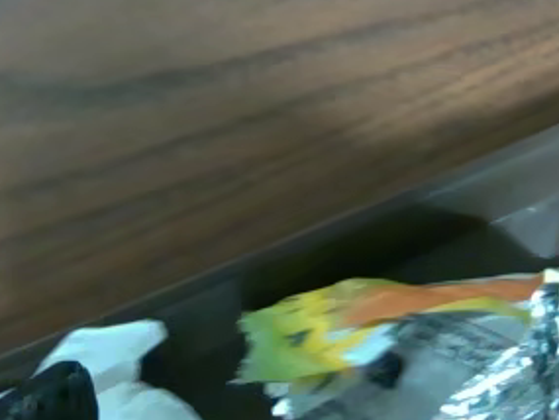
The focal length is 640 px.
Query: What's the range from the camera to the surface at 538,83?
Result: 163 millimeters
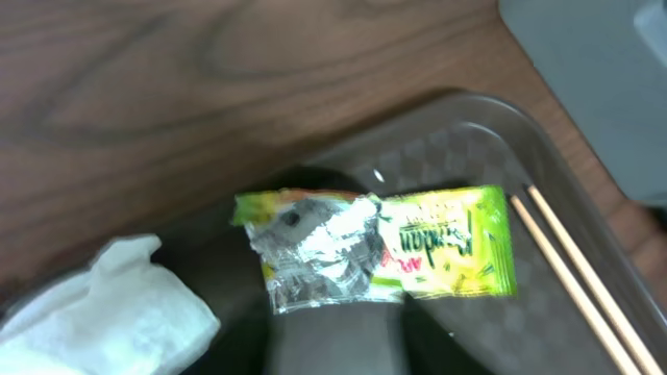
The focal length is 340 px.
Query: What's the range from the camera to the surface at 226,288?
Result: 162 millimeters
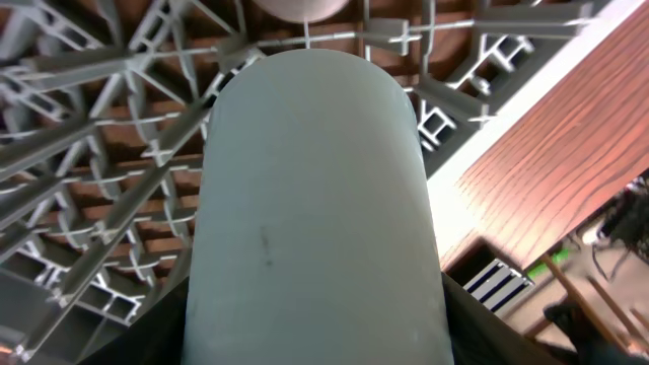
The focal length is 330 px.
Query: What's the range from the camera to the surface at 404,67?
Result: 223 millimeters
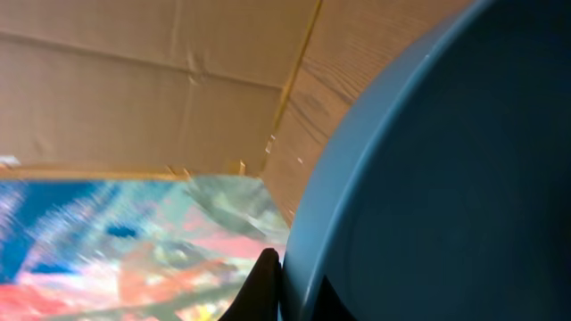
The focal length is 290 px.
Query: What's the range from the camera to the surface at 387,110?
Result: 64 millimeters
